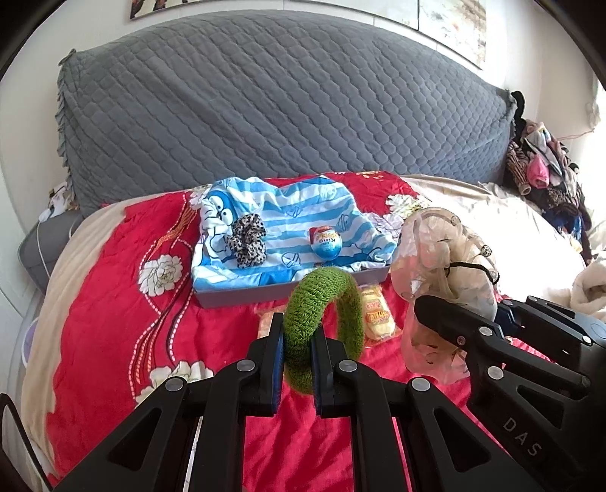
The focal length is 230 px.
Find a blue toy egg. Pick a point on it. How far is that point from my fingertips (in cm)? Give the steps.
Where the fingertips would meet: pixel (299, 320), depth ≈ 13.1 cm
Blue toy egg: pixel (327, 243), depth ≈ 37.6 cm
Ahead = object depth − fingertip depth = 37.6 − 13.1 = 24.5 cm
Right of the fingertips ≈ 4.4 cm
Down from the fingertips ≈ -6.1 cm
Straight-line distance = √(ahead² + right² + down²) = √(24.5² + 4.4² + (-6.1)²) = 25.6 cm
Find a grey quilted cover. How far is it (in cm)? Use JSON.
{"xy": [184, 103], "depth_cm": 49.3}
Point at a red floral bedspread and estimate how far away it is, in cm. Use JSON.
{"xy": [121, 333], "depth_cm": 26.5}
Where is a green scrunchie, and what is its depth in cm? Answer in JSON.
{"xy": [327, 284], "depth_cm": 11.4}
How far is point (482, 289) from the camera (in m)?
0.09
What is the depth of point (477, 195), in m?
0.68
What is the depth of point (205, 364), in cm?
26.8
